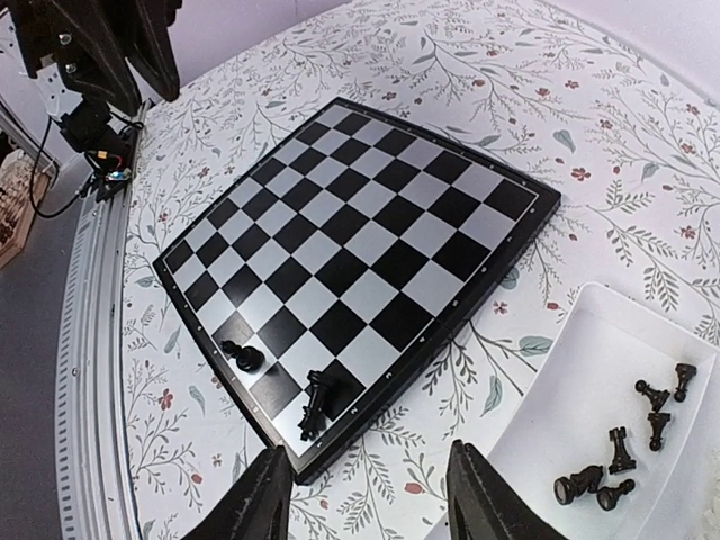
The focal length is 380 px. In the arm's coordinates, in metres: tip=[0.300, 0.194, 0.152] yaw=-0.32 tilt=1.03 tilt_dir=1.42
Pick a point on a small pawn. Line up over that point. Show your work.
Small pawn: pixel (609, 495)
Where the gripper would land: (430, 472)
Gap right in the picture ≈ 0.106 m
Gap up in the picture ≈ -0.032 m
Picture right, in the arm's axes = (cos(yaw), sin(yaw)) = (cos(-0.32), sin(-0.32)) = (0.949, -0.315)
Picture up, in the arm's axes = (-sin(yaw), cos(yaw)) = (0.315, 0.949)
Move = gap right × picture right + gap up × picture up = 0.106 × (0.949, -0.315) + (-0.032) × (0.315, 0.949) = (0.091, -0.064) m
Goal = tip + move = (0.300, 0.194) + (0.091, -0.064) = (0.391, 0.130) m
Length of the move = √(0.091² + (-0.064)²) = 0.111 m
Lined up already (within 0.02 m)? 0.111 ≥ 0.02, so no
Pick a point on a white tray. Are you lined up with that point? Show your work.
White tray: pixel (613, 343)
Where the gripper would land: (430, 472)
Gap right in the picture ≈ 0.132 m
Gap up in the picture ≈ 0.063 m
Picture right, in the arm's axes = (cos(yaw), sin(yaw)) = (cos(-0.32), sin(-0.32)) = (0.949, -0.315)
Picture up, in the arm's axes = (-sin(yaw), cos(yaw)) = (0.315, 0.949)
Move = gap right × picture right + gap up × picture up = 0.132 × (0.949, -0.315) + 0.063 × (0.315, 0.949) = (0.145, 0.018) m
Goal = tip + move = (0.300, 0.194) + (0.145, 0.018) = (0.445, 0.212) m
Length of the move = √(0.145² + 0.018²) = 0.146 m
Lined up (within 0.02 m)? 0.146 ≥ 0.02, so no
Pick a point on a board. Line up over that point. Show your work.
Board: pixel (341, 261)
Where the gripper would land: (430, 472)
Gap right in the picture ≈ -0.053 m
Gap up in the picture ≈ 0.155 m
Picture right, in the arm's axes = (cos(yaw), sin(yaw)) = (cos(-0.32), sin(-0.32)) = (0.949, -0.315)
Picture up, in the arm's axes = (-sin(yaw), cos(yaw)) = (0.315, 0.949)
Move = gap right × picture right + gap up × picture up = -0.053 × (0.949, -0.315) + 0.155 × (0.315, 0.949) = (-0.001, 0.164) m
Goal = tip + move = (0.300, 0.194) + (-0.001, 0.164) = (0.299, 0.358) m
Length of the move = √((-0.001)² + 0.164²) = 0.164 m
Lined up already (within 0.02 m)? 0.164 ≥ 0.02, so no
